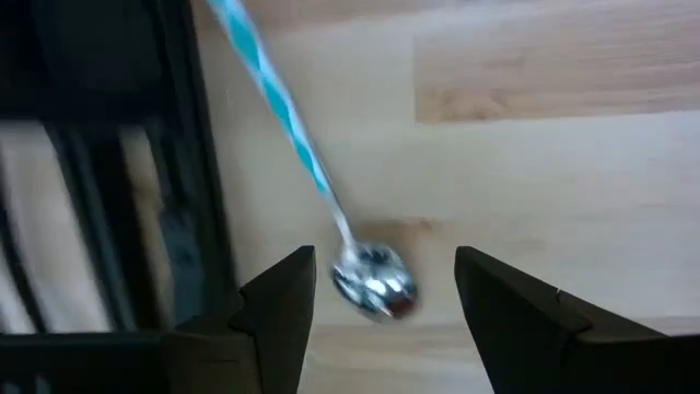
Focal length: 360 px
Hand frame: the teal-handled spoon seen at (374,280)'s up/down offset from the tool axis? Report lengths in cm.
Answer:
down 4.0
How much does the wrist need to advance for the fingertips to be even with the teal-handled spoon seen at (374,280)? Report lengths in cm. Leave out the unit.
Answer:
5.2
